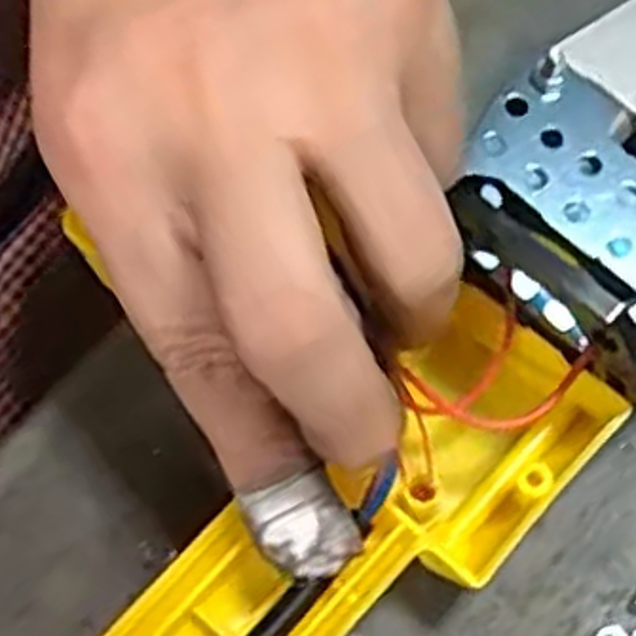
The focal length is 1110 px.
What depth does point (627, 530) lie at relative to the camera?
0.230m

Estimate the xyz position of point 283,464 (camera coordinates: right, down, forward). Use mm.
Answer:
(-6, 27, 202)

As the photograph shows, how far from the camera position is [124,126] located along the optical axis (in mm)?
185

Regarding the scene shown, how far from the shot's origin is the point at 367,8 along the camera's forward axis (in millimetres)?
184

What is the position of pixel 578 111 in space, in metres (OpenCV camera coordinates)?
(0.055, -0.043, 0.233)

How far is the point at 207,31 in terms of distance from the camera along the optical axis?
7.15 inches

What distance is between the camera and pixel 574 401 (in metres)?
0.230

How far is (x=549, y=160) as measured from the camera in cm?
22.9

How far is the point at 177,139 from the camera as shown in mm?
181

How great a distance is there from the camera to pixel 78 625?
0.763 ft

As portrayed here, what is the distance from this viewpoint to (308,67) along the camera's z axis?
180 millimetres
